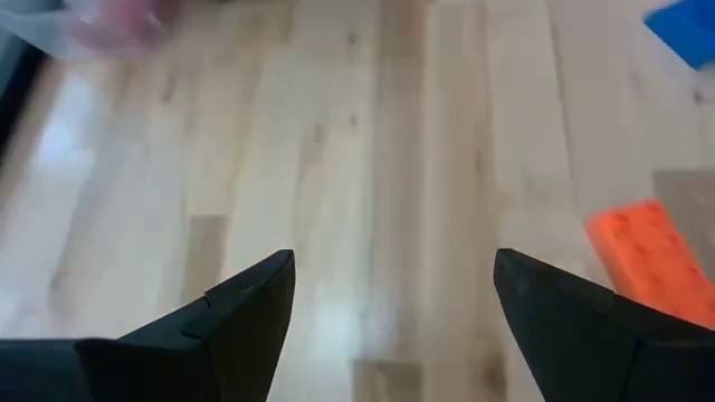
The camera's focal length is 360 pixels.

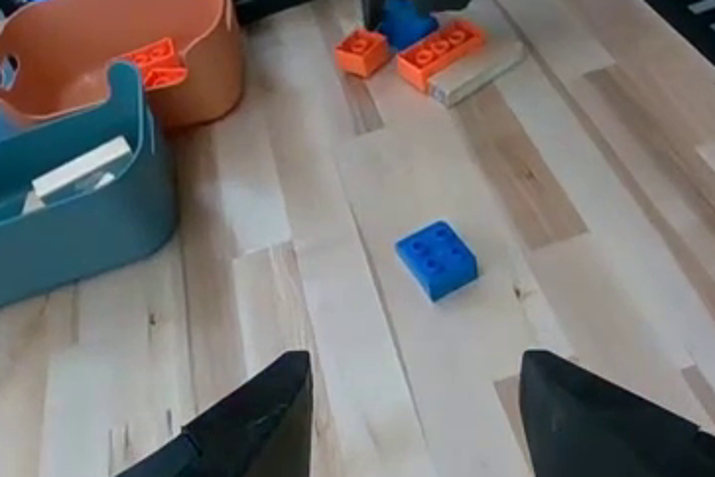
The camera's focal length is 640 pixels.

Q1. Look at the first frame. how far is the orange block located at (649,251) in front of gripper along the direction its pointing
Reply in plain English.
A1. 65 mm or so.

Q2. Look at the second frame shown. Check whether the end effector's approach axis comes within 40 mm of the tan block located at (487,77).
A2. No.

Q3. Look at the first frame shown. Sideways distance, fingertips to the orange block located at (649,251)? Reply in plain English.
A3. 135 mm to the right, approximately.

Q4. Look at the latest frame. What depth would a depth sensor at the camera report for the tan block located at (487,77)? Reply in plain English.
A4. Around 492 mm.

